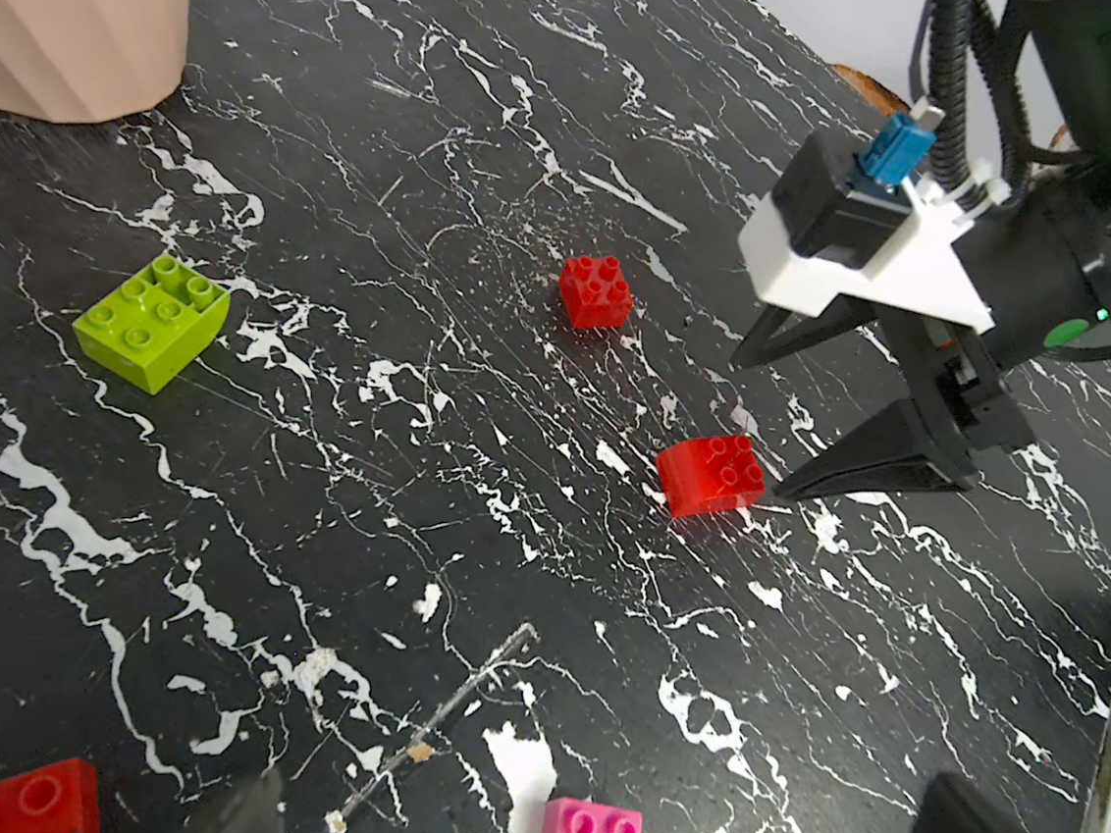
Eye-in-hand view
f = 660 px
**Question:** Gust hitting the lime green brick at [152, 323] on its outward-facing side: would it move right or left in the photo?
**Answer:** right

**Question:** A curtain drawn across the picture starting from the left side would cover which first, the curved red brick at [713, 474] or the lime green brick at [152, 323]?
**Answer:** the lime green brick

